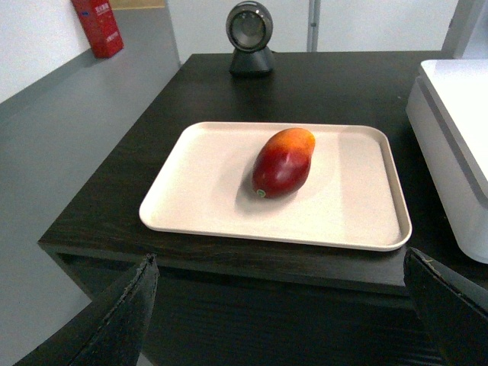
Input: Operator question: is the mango on the right of the gripper? Return a boolean.
Output: true
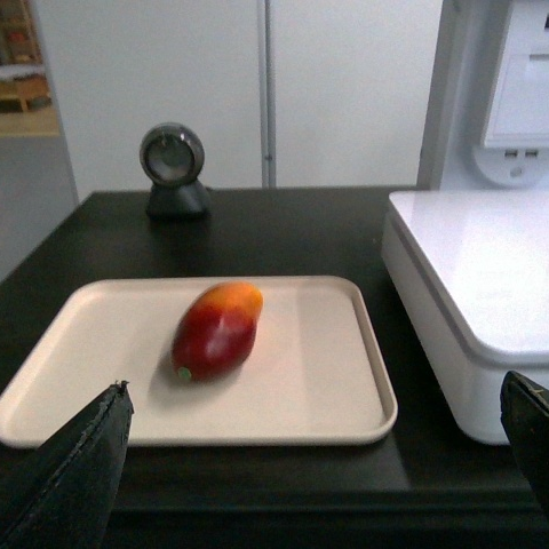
Input: Operator question: is the beige tray on the right of the gripper? Return a boolean.
Output: true
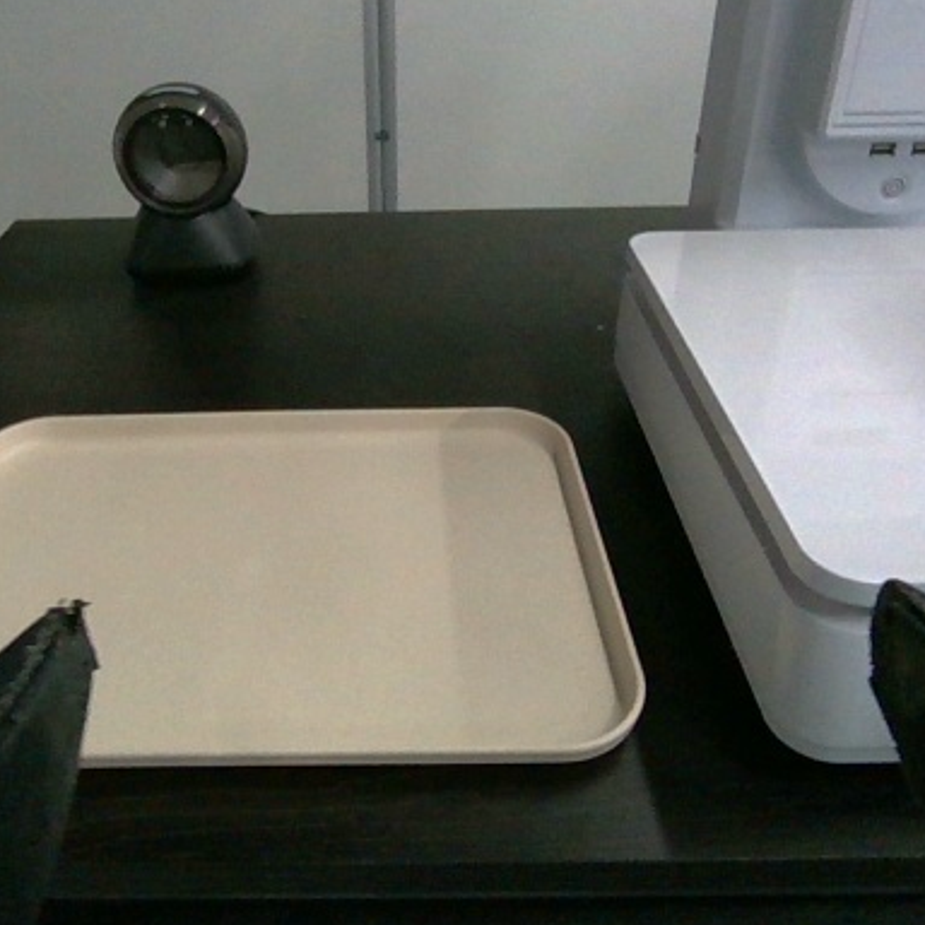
Input: Operator question: is the beige tray on the right of the gripper? Return a boolean.
Output: false
